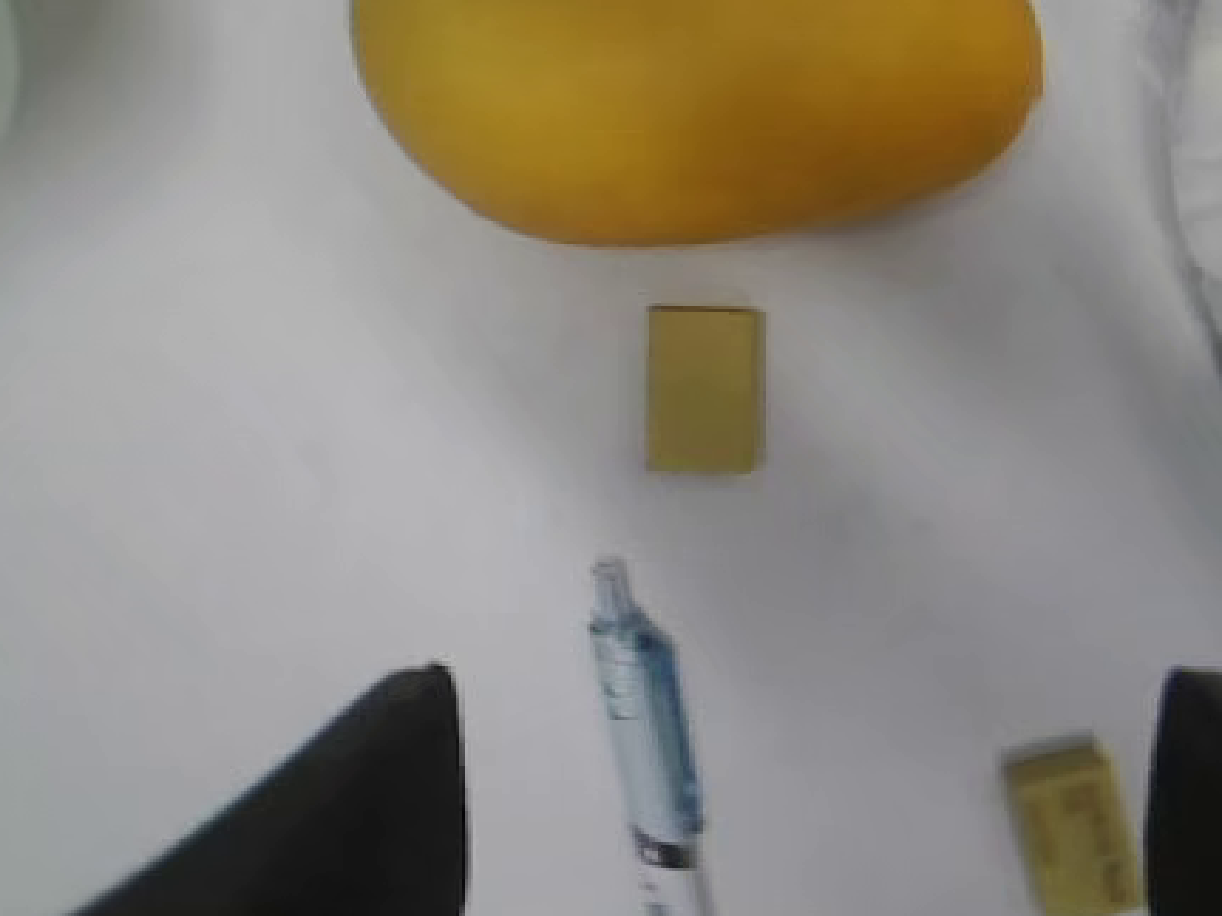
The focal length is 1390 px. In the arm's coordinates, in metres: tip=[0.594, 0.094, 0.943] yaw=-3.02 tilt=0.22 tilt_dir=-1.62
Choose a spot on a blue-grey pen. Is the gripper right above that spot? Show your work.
Blue-grey pen: at (639, 667)
Going straight down, the gripper lands at: (759, 443)
Offset right in the image: about -0.024 m
Offset up in the image: about -0.045 m
Image right, in the arm's axes = (cos(yaw), sin(yaw)) = (cos(-3.02), sin(-3.02)) = (-0.993, -0.121)
Image up, in the arm's axes = (-sin(yaw), cos(yaw)) = (0.121, -0.993)
Move = offset right * image right + offset up * image up = -0.024 * (-0.993, -0.121) + (-0.045) * (0.121, -0.993) = (0.018, 0.048) m
Goal = tip + move = (0.594, 0.094) + (0.018, 0.048) = (0.612, 0.142) m
Length of the move = sqrt(0.018^2 + 0.048^2) = 0.051 m
Lined up (within 0.02 m)? 0.051 >= 0.02, so no
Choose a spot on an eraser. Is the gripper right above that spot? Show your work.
Eraser: at (701, 347)
Going straight down, the gripper lands at: (759, 443)
Offset right in the image: about -0.012 m
Offset up in the image: about 0.020 m
Image right, in the arm's axes = (cos(yaw), sin(yaw)) = (cos(-3.02), sin(-3.02)) = (-0.993, -0.121)
Image up, in the arm's axes = (-sin(yaw), cos(yaw)) = (0.121, -0.993)
Move = offset right * image right + offset up * image up = -0.012 * (-0.993, -0.121) + 0.020 * (0.121, -0.993) = (0.014, -0.018) m
Goal = tip + move = (0.594, 0.094) + (0.014, -0.018) = (0.608, 0.076) m
Length of the move = sqrt(0.014^2 + (-0.018)^2) = 0.023 m
Lined up (within 0.02 m)? 0.023 >= 0.02, so no
